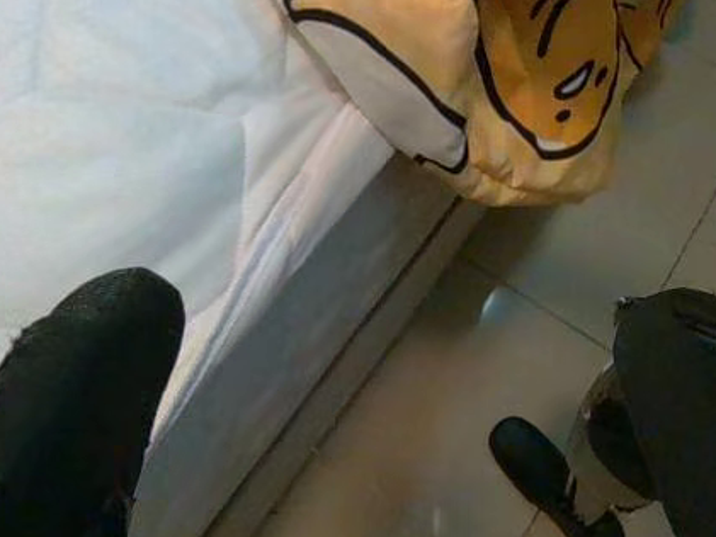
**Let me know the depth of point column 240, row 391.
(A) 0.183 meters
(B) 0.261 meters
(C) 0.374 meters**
C

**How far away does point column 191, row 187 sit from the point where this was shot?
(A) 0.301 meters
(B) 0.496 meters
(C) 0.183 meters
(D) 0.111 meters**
A

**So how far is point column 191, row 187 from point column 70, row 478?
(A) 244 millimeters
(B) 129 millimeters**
A

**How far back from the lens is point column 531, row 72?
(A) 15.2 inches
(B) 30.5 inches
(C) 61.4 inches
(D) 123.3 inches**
A

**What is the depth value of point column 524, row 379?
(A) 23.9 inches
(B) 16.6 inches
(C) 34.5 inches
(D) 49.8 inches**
C

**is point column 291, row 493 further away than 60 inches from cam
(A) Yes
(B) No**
B

